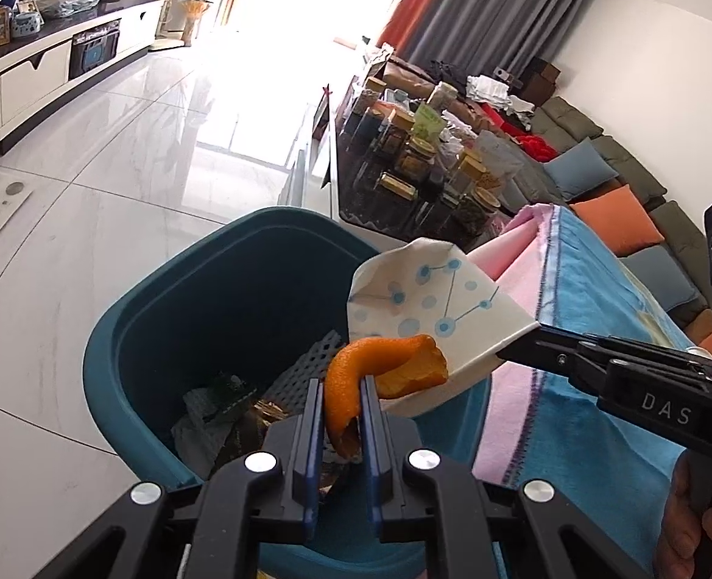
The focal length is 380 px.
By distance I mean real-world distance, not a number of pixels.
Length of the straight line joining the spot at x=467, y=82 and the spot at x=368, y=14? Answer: It's about 1.55 m.
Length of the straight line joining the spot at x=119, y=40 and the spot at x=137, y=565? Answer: It's about 2.29 m.
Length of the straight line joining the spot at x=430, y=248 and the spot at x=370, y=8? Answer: It's about 4.11 m.
